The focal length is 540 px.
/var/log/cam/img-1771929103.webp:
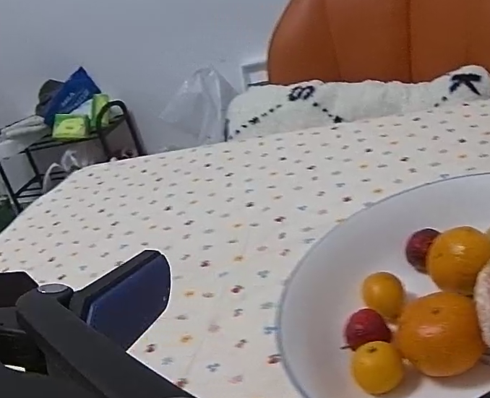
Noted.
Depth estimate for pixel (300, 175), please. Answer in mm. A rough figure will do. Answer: Somewhere near 488 mm.
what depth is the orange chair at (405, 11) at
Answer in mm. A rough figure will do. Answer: Approximately 803 mm.
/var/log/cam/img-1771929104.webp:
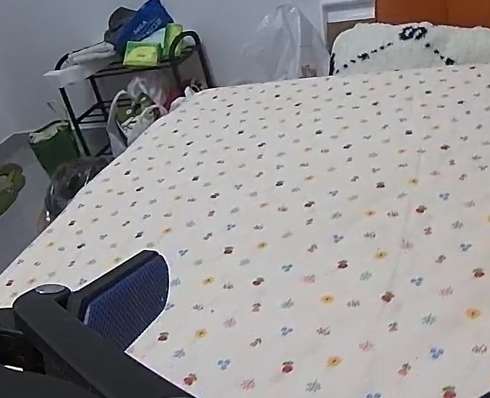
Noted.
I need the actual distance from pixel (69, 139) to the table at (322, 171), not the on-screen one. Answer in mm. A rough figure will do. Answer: About 1972 mm, straight-line.
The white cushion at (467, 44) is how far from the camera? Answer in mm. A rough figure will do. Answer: Looks like 747 mm.
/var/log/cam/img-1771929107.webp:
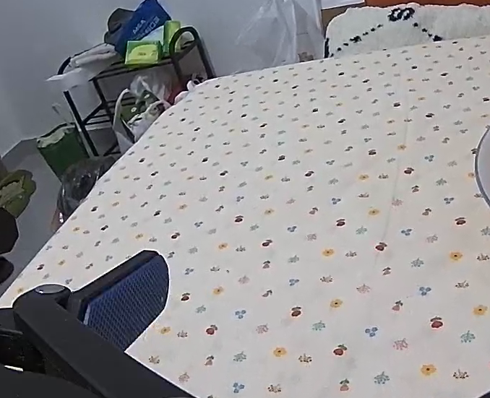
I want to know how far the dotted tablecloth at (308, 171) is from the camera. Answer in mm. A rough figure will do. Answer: I'd estimate 458 mm.
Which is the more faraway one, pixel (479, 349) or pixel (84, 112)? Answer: Pixel (84, 112) lies farther out.
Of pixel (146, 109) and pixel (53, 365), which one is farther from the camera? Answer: Pixel (146, 109), I'd say.
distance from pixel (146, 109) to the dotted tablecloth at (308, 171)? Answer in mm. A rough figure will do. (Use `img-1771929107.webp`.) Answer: About 1512 mm.
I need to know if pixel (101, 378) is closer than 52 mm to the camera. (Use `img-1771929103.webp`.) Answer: no
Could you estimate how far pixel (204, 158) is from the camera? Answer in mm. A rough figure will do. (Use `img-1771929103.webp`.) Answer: It's 596 mm away.
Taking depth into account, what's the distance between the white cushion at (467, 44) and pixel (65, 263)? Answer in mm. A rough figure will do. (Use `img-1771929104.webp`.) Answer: Roughly 647 mm in a straight line.
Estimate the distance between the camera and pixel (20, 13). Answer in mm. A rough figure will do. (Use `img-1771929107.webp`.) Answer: It's roughly 2332 mm from the lens.
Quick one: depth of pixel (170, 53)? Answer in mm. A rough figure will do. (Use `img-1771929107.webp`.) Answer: Close to 1923 mm.
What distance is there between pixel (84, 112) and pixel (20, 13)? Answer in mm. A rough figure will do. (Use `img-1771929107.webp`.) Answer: About 590 mm, straight-line.
